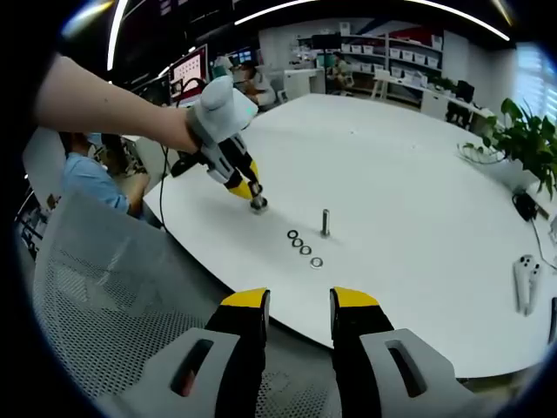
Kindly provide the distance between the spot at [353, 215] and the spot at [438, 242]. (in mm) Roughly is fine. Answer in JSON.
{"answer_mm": 180}
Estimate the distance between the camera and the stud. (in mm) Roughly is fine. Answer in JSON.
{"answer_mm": 350}
